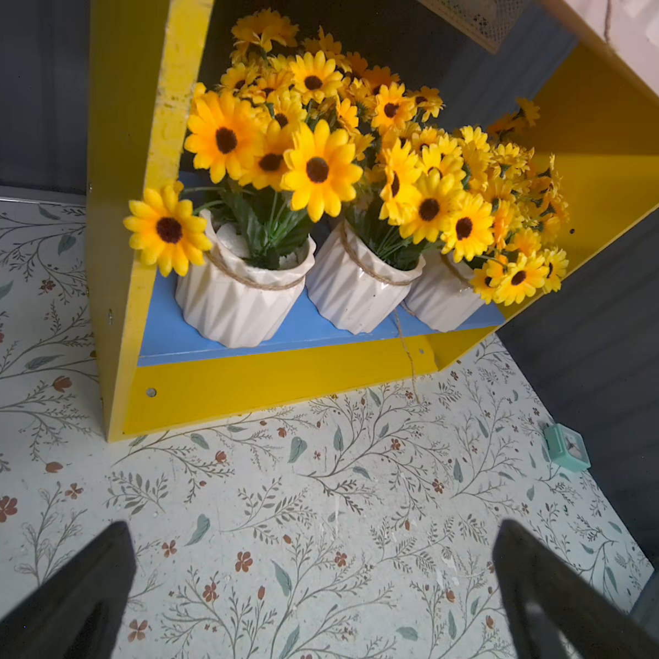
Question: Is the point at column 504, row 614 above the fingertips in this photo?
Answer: no

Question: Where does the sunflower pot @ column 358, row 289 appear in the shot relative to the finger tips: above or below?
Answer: above

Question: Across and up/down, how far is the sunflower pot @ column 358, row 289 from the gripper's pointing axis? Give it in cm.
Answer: 4.0 cm to the right; 2.9 cm down

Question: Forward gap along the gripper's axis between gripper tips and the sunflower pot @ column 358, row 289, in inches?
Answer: 9.5 in

